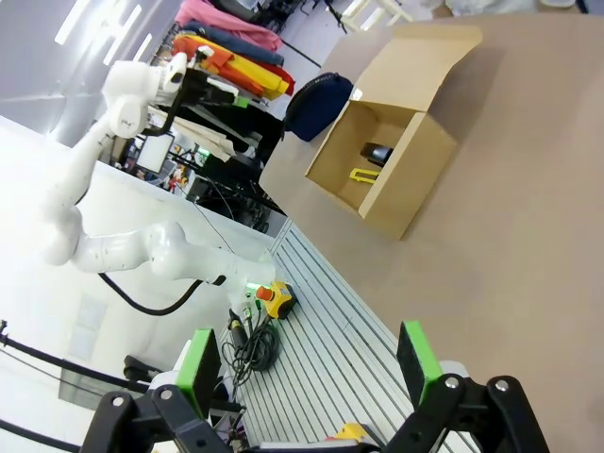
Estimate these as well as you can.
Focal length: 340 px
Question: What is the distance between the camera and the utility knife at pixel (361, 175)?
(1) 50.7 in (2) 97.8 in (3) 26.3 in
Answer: 3

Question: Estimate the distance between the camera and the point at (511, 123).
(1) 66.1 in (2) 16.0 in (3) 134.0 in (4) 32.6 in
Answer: 2

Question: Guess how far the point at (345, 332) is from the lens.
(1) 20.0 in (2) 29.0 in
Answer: 2

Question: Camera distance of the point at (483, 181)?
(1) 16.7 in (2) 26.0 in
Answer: 1

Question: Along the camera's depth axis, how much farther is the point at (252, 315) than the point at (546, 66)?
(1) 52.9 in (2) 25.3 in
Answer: 2

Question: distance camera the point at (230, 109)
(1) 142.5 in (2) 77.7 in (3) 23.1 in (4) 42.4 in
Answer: 2

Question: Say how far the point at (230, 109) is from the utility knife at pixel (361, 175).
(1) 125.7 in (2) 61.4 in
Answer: 2

